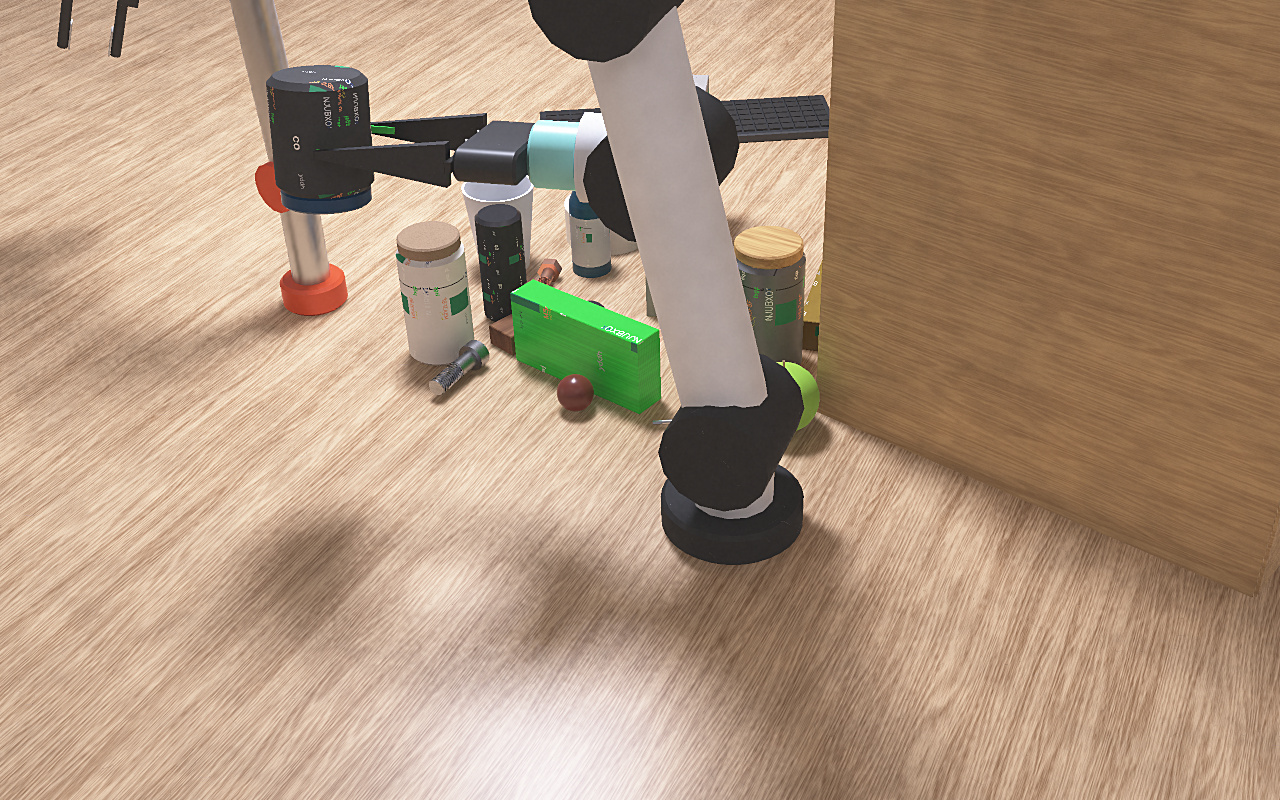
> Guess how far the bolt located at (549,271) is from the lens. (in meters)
1.74 m.
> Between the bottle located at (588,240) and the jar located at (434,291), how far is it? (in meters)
0.26 m.
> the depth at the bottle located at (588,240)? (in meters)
1.74 m.
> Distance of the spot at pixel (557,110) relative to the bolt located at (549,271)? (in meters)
0.50 m.
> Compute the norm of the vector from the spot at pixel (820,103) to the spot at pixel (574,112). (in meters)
0.37 m.
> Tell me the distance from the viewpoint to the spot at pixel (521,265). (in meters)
1.65 m.
